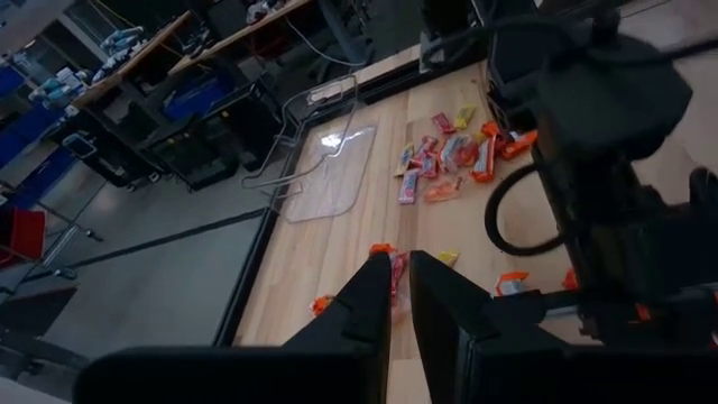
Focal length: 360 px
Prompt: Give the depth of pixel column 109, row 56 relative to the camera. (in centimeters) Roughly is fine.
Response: 329 cm

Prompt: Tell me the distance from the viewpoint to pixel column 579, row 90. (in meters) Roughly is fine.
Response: 0.19 m

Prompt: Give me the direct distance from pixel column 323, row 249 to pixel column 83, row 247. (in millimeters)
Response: 3977 mm

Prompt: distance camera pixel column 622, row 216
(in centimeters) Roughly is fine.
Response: 21 cm

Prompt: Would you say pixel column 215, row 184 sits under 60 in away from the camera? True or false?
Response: false

